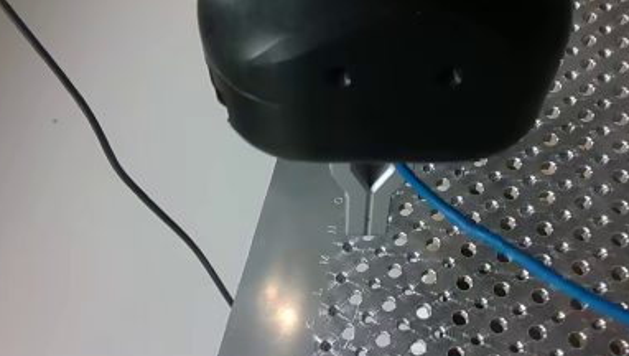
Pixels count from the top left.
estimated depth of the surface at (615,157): 11.7 inches
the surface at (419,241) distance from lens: 11.7 inches
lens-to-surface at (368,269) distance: 11.6 inches
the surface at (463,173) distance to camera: 12.2 inches
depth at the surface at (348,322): 11.2 inches
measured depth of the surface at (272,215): 12.8 inches
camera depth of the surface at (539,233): 11.4 inches
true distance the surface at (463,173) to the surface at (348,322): 4.6 inches
